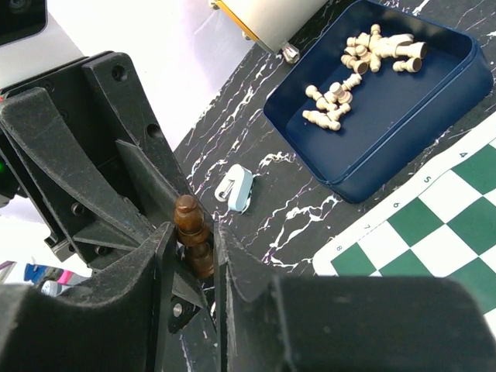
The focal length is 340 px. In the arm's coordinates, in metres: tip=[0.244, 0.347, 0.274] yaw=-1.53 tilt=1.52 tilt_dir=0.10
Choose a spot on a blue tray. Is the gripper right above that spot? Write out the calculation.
Blue tray: at (411, 115)
Going straight down, the gripper lands at: (413, 322)
Error right in the image ≈ 0.077 m
Error up in the image ≈ 0.159 m
Image right, in the arm's axes = (cos(yaw), sin(yaw)) = (cos(-1.53), sin(-1.53)) = (0.041, -0.999)
Image up, in the arm's axes = (-sin(yaw), cos(yaw)) = (0.999, 0.041)
Move = error right × image right + error up × image up = 0.077 × (0.041, -0.999) + 0.159 × (0.999, 0.041) = (0.162, -0.070) m
Goal = tip + move = (0.244, 0.347) + (0.162, -0.070) = (0.406, 0.277) m
Length of the move = √(0.162² + (-0.070)²) = 0.176 m
Lined up (within 0.02 m)? 0.176 ≥ 0.02, so no
